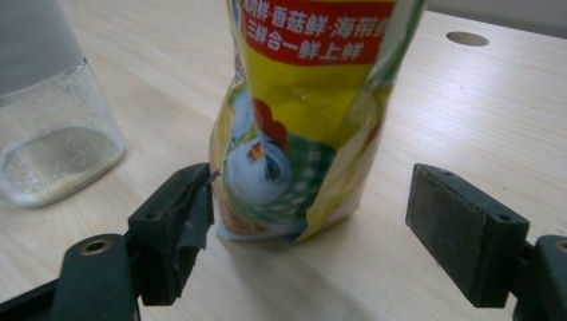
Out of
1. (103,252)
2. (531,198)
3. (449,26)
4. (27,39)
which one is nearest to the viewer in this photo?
(103,252)

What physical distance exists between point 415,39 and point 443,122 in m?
0.163

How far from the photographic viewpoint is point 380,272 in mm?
137

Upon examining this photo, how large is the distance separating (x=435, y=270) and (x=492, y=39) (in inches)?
12.37

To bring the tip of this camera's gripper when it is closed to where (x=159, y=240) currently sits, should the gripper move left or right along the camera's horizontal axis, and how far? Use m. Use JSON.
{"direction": "left", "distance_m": 0.037}

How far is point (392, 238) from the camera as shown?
5.83 inches

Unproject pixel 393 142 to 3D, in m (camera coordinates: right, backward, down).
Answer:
(0.078, -0.202, -0.013)

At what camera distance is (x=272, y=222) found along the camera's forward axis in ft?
0.368

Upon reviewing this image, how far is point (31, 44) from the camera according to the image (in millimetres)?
127

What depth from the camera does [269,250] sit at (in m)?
0.148

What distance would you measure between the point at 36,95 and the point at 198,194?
4.51 inches

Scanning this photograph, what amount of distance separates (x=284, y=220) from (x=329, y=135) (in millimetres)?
45

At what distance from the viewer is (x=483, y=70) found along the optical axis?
276 millimetres

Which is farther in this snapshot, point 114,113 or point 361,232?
point 114,113

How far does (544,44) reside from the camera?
12.22 inches

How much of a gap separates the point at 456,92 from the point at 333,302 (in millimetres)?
213

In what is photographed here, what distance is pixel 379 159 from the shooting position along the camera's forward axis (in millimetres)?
189

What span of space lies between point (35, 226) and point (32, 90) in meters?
0.080

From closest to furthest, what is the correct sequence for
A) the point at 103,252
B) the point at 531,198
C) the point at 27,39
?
the point at 103,252 → the point at 27,39 → the point at 531,198

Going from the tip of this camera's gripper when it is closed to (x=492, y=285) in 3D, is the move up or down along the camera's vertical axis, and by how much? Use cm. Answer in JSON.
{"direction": "down", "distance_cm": 2.1}

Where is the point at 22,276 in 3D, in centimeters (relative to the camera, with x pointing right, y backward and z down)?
(-13.0, -14.5, 5.7)

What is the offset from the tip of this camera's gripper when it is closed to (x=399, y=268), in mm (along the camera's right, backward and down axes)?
(47, -25, 43)

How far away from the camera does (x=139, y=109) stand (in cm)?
24.6

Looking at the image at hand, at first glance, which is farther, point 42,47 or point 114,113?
point 114,113

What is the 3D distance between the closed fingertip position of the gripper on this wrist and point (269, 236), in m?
0.036

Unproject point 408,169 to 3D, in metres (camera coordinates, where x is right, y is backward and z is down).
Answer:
(0.079, -0.182, 0.005)
